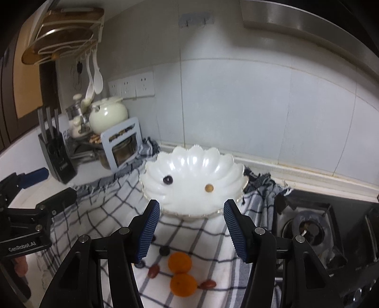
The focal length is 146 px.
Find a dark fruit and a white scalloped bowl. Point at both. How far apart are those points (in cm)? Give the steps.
Dark fruit: at (167, 179), depth ≈ 42.0 cm
White scalloped bowl: at (193, 179), depth ≈ 44.7 cm
Difference in the image plane ≈ 7.5 cm
Depth difference = 44.7 − 42.0 = 2.7 cm
Distance = √(difference in the image plane² + depth difference²) = √(7.5² + 2.7²) = 8.0 cm
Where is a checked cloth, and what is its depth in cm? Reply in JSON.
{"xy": [102, 213], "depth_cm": 33.8}
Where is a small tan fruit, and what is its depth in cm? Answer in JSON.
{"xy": [209, 188], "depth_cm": 39.2}
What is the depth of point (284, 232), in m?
0.261
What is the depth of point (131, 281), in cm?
4.1
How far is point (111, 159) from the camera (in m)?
0.438
